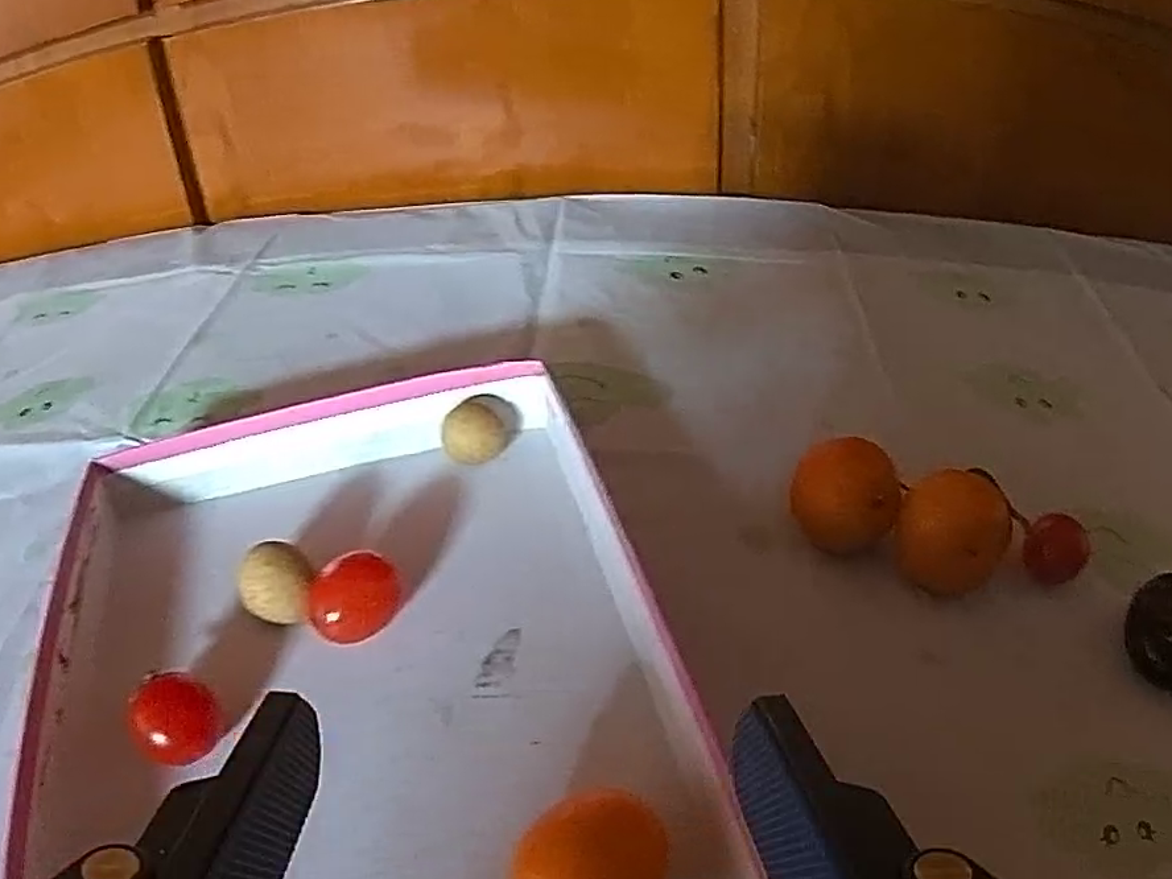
- Which piece, right or left, would the red fruit at (1053,551) land in if the picture were sliced top to bottom at a point between the red fruit at (1053,551) and the pale round fruit at (276,574)? Return JSON.
- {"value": "right"}
- Which piece, left or right, would the red fruit at (1053,551) land in if the picture were sliced top to bottom at a point between the red fruit at (1053,551) and the pale round fruit at (276,574)? Return JSON.
- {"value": "right"}
